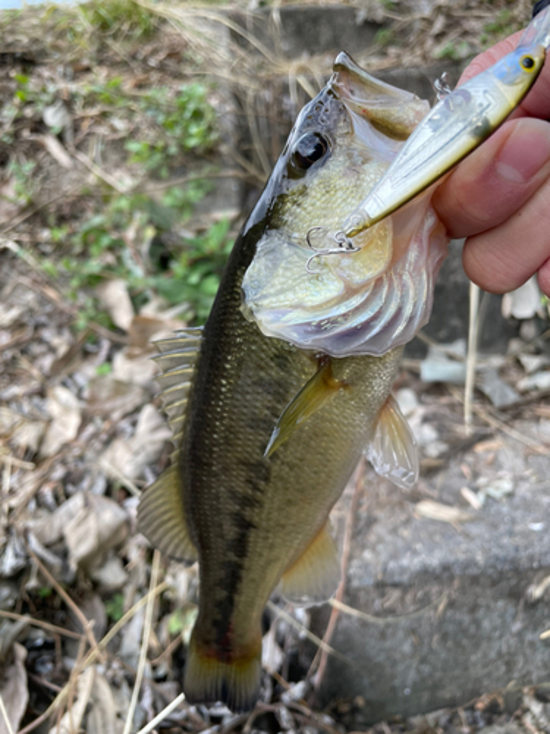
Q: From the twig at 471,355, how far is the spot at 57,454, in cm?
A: 32.8 cm
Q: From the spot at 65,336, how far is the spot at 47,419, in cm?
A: 9.6 cm
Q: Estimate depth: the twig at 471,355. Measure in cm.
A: 43.0 cm
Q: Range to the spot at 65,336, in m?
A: 0.542 m
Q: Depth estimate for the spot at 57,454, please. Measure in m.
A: 0.455 m
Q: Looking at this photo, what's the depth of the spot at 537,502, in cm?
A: 36.2 cm
